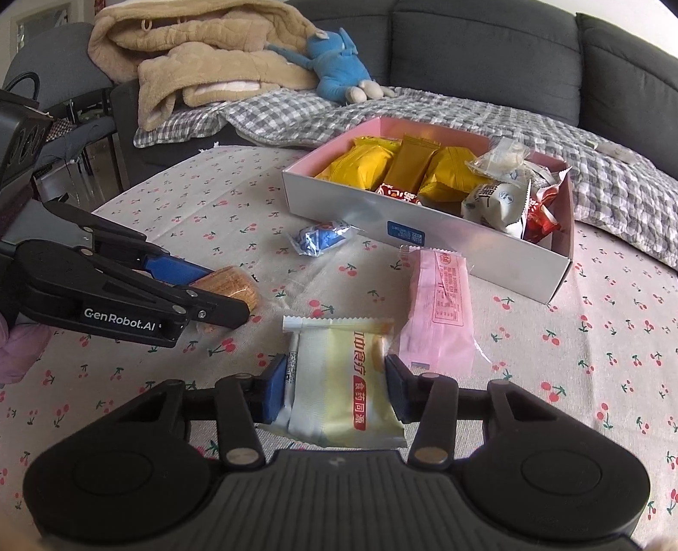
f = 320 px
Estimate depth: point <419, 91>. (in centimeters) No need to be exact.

70 centimeters

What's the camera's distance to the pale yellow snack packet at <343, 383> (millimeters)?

129 millimeters

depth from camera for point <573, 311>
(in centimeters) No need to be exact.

20 centimeters

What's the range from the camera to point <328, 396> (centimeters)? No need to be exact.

12 centimeters

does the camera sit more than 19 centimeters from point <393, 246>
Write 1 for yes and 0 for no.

1

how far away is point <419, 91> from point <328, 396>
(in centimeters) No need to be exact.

80 centimeters

